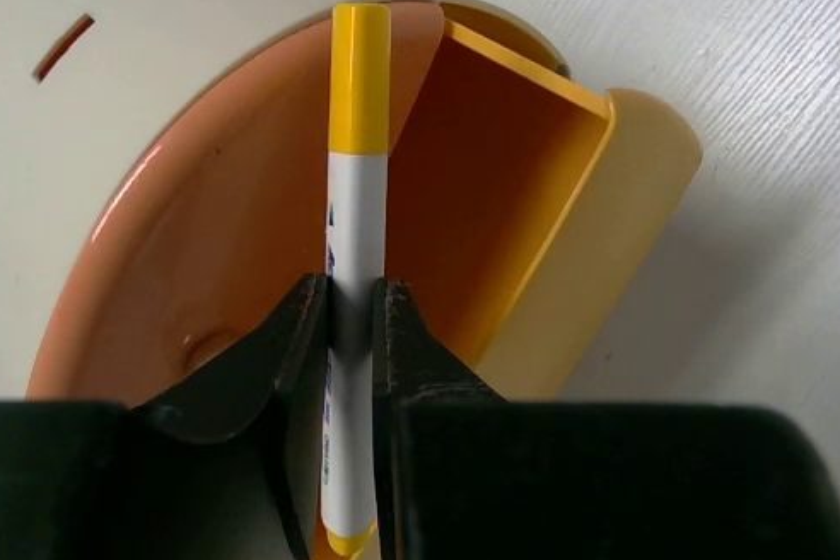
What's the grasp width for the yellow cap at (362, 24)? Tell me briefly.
About 12 millimeters, judging by the image.
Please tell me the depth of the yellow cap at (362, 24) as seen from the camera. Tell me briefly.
133 millimeters.
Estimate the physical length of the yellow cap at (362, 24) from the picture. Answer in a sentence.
It measures roughly 30 millimeters.
